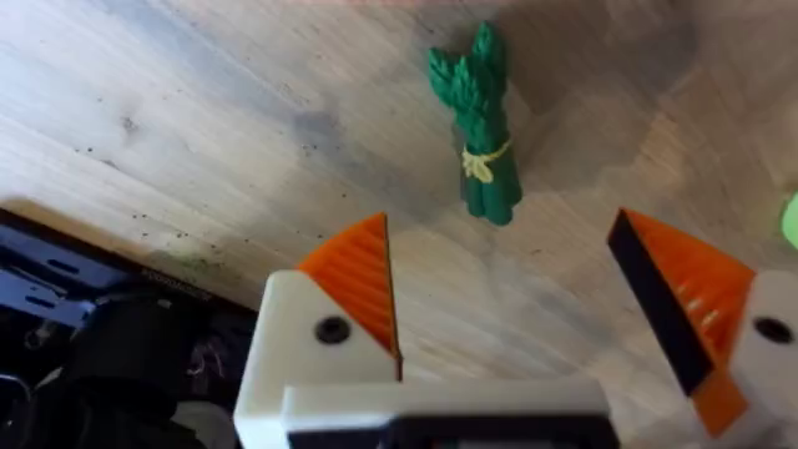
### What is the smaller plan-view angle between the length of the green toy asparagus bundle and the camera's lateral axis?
71 deg

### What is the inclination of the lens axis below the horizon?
53 deg

